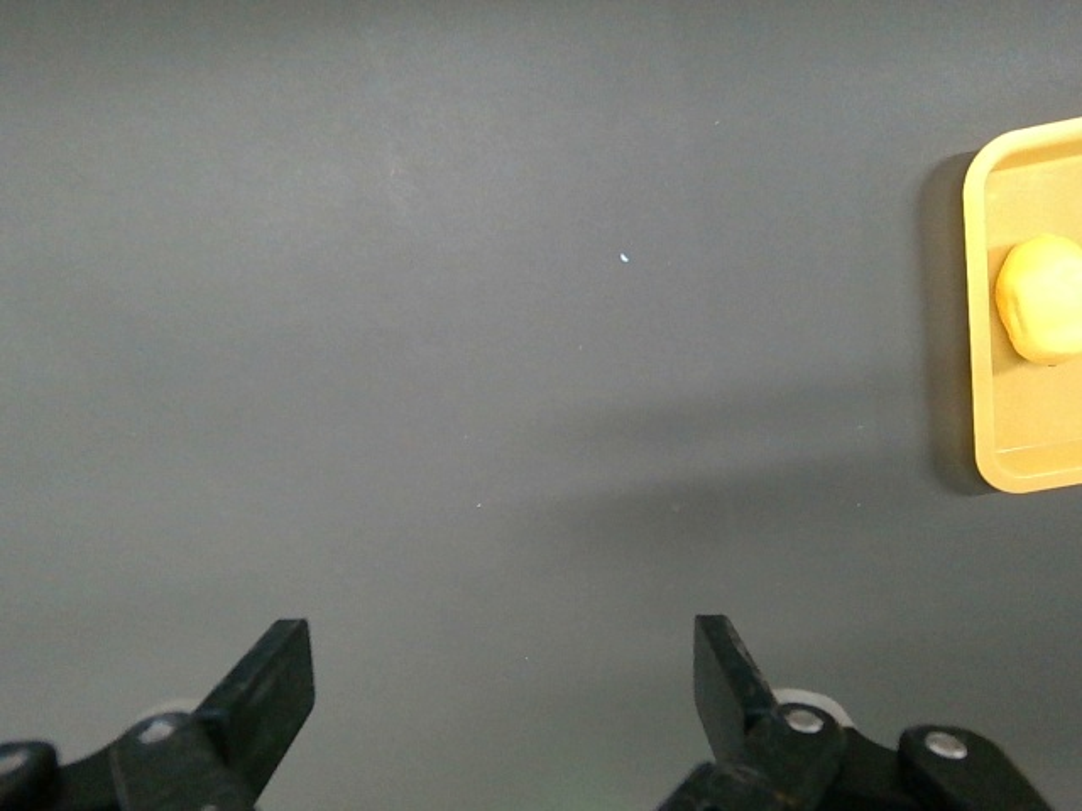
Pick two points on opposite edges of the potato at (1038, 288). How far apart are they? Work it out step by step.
Actual span ≈ 9.1 cm
Endpoints: (1038, 235), (1038, 364)
Span in the image = 364 - 235 = 129 px
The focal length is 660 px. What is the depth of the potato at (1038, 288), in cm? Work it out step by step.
Distance = focal length * actual span / span in the image = 660 * 9.1 / 129 = 46.6 cm
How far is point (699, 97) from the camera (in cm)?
46.3
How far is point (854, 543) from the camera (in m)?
0.534
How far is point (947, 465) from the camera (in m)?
0.519
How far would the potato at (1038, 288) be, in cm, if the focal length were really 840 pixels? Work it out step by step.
Distance = focal length * actual span / span in the image = 840 * 9.1 / 129 = 59.3 cm
